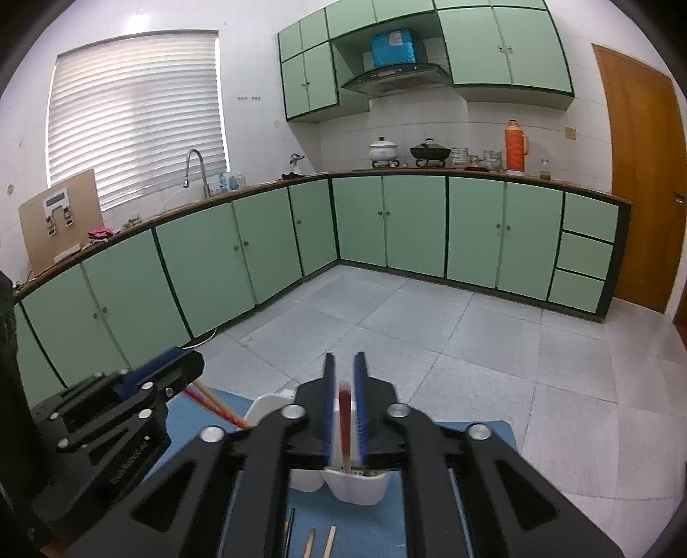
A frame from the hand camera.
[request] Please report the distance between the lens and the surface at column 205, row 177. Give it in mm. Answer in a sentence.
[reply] In camera coordinates, the surface at column 205, row 177 has a depth of 1509 millimetres.
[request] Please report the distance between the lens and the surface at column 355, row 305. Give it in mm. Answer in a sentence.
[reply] In camera coordinates, the surface at column 355, row 305 has a depth of 1647 millimetres.
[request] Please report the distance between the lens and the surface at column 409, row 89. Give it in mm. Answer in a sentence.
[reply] In camera coordinates, the surface at column 409, row 89 has a depth of 1640 millimetres.
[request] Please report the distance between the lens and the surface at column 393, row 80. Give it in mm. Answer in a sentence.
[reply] In camera coordinates, the surface at column 393, row 80 has a depth of 1430 millimetres.
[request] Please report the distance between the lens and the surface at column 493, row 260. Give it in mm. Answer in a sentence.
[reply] In camera coordinates, the surface at column 493, row 260 has a depth of 1441 millimetres.
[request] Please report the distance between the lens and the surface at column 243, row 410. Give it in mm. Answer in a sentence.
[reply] In camera coordinates, the surface at column 243, row 410 has a depth of 386 millimetres.
